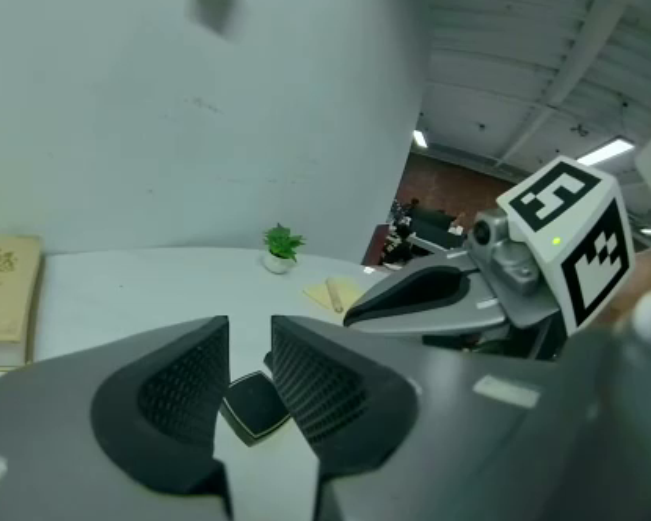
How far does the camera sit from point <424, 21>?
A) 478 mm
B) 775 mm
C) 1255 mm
C)
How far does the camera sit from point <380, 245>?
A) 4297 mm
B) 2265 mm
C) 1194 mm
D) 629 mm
B)
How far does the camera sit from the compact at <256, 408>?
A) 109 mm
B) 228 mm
B)
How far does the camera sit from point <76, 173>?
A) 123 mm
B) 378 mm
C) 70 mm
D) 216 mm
D)
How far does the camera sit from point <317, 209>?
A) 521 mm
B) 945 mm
B)
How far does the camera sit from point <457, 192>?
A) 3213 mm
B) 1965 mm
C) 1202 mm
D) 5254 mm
D)
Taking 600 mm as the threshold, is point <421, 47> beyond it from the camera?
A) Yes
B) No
A)
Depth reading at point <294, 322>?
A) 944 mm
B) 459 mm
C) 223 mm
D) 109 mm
D)
